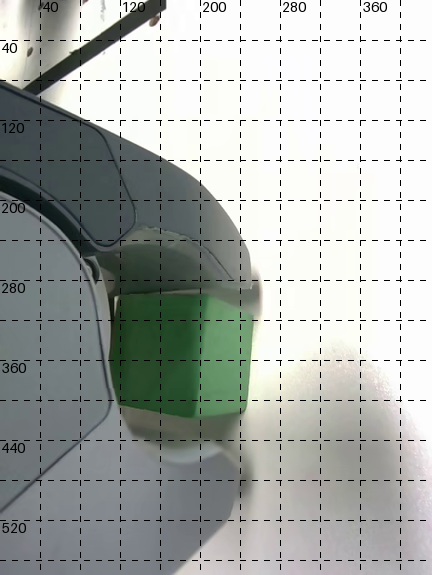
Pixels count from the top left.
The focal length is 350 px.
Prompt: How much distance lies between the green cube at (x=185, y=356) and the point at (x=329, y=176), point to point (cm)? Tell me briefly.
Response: Around 9.7 centimetres.

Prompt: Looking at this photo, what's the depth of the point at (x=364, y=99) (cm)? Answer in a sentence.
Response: I'd say 14.9 centimetres.

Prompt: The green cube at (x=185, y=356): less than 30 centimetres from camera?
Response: Yes

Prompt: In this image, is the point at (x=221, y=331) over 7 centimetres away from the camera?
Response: Yes

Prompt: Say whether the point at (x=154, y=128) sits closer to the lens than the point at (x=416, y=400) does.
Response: No

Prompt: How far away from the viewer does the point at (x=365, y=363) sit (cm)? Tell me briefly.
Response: Looks like 12.4 centimetres.

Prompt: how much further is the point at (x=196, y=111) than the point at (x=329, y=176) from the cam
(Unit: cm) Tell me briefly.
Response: About 4.7 centimetres.

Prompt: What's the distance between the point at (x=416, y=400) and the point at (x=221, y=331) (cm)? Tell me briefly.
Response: Close to 6.8 centimetres.

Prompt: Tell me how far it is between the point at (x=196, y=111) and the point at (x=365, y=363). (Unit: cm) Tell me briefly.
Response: Roughly 15.7 centimetres.

